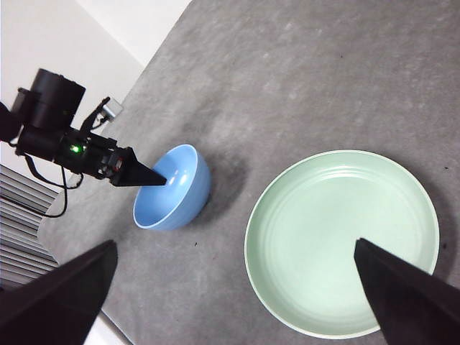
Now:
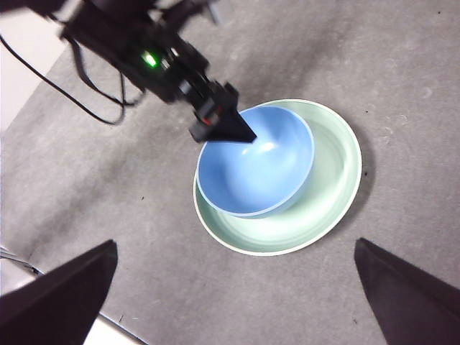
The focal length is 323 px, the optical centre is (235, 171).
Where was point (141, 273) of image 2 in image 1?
[191, 327]
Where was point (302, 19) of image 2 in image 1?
[368, 54]
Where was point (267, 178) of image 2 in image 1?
[325, 238]
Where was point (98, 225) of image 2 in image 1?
[154, 268]
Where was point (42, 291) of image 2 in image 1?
on the gripper
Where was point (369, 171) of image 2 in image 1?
[449, 242]
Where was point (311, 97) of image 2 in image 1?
[378, 145]
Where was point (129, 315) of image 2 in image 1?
out of view
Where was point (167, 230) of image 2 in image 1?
[217, 283]
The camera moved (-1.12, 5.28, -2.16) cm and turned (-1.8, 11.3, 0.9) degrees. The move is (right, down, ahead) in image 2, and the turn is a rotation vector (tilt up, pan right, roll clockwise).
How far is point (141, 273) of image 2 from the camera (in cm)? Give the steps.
Same point in image 1: (191, 327)
Lens distortion: small
With the camera's turn undone = (191, 327) rotated by (1.8, -11.3, -0.9) degrees = (127, 323)
Shift in y = 323 - 273 = 50 px
Pixels from centre = 323 - 171 = 152 px
Depth = (focal length * move down - pixels from centre * move ahead) / shift = (323 * 5.28 - 152 * (-2.16)) / 50 = (1705.44 - (-328.32)) / 50 = 2033.76 / 50 = 40.7 cm
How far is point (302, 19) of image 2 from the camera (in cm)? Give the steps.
Same point in image 1: (368, 54)
Lens distortion: small
With the camera's turn undone = (368, 54) rotated by (1.8, -11.3, -0.9) degrees = (298, 48)
Shift in y = 48 - 19 = 29 px
Pixels from centre = 48 - 171 = -123 px
Depth = (focal length * move down - pixels from centre * move ahead) / shift = (323 * 5.28 - (-123) * (-2.16)) / 29 = (1705.44 - 265.68) / 29 = 1439.76 / 29 = 49.6 cm
